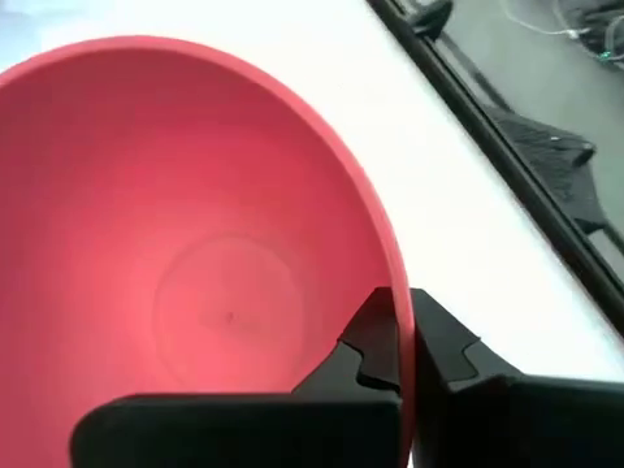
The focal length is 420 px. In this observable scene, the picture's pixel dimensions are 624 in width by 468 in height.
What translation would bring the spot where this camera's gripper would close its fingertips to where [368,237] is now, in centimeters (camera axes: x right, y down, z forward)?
(-0.5, -1.8, 0.5)

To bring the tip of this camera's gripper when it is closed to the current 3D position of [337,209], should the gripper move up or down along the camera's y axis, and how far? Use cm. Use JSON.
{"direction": "up", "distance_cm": 2.6}

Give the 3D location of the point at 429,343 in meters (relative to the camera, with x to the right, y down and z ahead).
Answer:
(0.021, 0.019, 0.072)

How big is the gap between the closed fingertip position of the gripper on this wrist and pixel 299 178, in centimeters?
4.7

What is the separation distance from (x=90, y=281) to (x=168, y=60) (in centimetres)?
8.7

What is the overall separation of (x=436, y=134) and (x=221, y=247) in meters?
0.327

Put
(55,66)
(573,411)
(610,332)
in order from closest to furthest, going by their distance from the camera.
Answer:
(573,411) < (55,66) < (610,332)

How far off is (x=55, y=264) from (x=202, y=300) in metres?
0.049

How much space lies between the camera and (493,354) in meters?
0.067

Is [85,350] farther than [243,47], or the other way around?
[243,47]

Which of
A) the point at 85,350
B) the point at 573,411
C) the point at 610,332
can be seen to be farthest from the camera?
the point at 610,332

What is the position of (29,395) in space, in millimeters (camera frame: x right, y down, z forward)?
(-88, 51, 138)

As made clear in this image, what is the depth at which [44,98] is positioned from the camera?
0.116m

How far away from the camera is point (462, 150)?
0.420 metres

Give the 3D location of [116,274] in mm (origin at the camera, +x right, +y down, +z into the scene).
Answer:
(-70, 15, 157)

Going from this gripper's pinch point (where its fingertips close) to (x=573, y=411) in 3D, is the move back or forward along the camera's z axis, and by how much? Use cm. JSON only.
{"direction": "back", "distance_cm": 7.5}

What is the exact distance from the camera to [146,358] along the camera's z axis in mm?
159

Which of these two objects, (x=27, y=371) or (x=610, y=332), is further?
(x=610, y=332)

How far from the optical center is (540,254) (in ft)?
1.238

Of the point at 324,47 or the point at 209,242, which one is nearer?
the point at 209,242

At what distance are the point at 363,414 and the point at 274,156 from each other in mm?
102

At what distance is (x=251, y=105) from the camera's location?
0.111 metres

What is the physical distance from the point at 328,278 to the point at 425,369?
7.2 cm

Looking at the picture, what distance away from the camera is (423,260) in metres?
0.344

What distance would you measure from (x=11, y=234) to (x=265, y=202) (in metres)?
0.078

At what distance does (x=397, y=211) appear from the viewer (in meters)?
0.364

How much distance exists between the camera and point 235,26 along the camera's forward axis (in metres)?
0.428
